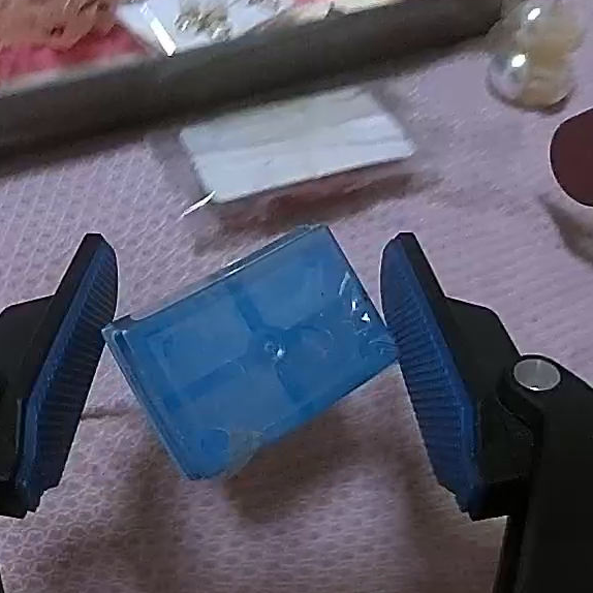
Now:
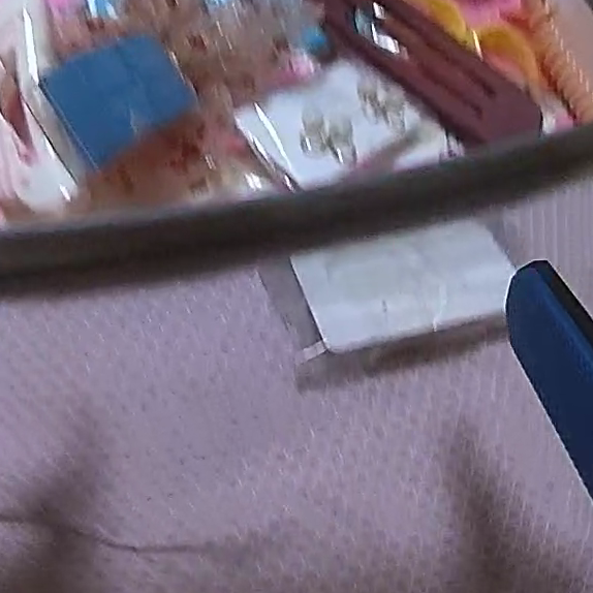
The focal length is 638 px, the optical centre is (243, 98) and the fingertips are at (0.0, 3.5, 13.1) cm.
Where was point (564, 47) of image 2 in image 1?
out of view
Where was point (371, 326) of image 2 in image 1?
[256, 180]
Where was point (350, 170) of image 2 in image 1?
[224, 41]
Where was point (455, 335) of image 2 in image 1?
[341, 184]
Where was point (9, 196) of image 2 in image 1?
out of view
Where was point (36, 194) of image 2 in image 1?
out of view
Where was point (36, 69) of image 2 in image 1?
out of view
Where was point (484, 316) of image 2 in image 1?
[370, 166]
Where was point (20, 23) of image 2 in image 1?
out of view
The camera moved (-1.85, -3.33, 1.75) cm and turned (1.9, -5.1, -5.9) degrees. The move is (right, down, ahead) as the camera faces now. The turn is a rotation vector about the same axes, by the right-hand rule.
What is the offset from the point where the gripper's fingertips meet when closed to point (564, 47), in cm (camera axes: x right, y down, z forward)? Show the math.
Match in image 1: out of view, so can't triangulate
Estimated depth ≈ 25.6 cm
Right of the camera ≈ 14.2 cm
Down from the camera ≈ -2.3 cm
From the fingertips = (right, down, depth) - fingertips = (14.2, -2.3, 25.6) - (0.0, 3.5, 13.1) = (14.2, -5.8, 12.5) cm
Between the fingers? no
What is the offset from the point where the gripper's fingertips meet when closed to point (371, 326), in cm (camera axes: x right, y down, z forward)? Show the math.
Match in image 1: (256, 180)
Lens distortion: too large to triangulate
Estimated depth ≈ 16.8 cm
Right of the camera ≈ 3.6 cm
Down from the camera ≈ 6.4 cm
From the fingertips = (right, down, depth) - fingertips = (3.6, 6.4, 16.8) - (0.0, 3.5, 13.1) = (3.6, 2.9, 3.7) cm
Between the fingers? no
